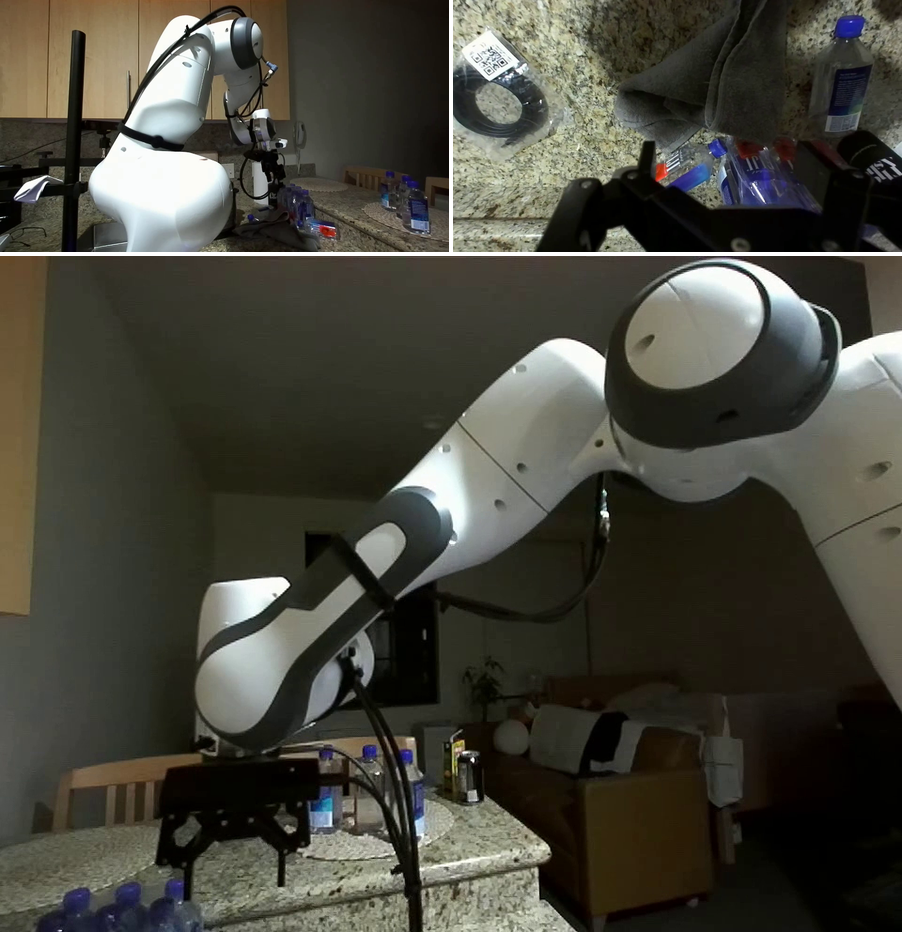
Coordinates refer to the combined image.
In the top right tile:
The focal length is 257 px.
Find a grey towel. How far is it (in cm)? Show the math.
Location: (748, 87)
Edge pixels: (633, 75), (785, 75)
Apparent size = 785 - 633 = 152 px
Real size ≈ 20.8 cm
Distance from the camera = focal length × real size / apparent size = 257 × 20.8 / 152 = 35.2 cm
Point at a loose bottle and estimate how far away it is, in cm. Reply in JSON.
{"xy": [692, 164], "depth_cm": 46.8}
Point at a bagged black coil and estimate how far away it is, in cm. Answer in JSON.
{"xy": [498, 102], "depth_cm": 41.3}
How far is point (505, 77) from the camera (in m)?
0.364
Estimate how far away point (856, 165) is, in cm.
43.2
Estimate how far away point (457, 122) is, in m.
0.429
